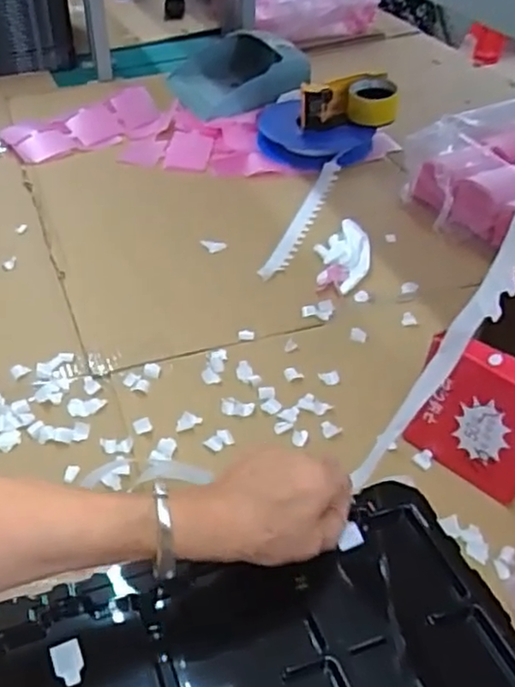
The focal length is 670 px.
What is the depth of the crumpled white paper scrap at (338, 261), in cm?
93.8
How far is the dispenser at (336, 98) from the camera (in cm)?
118.3
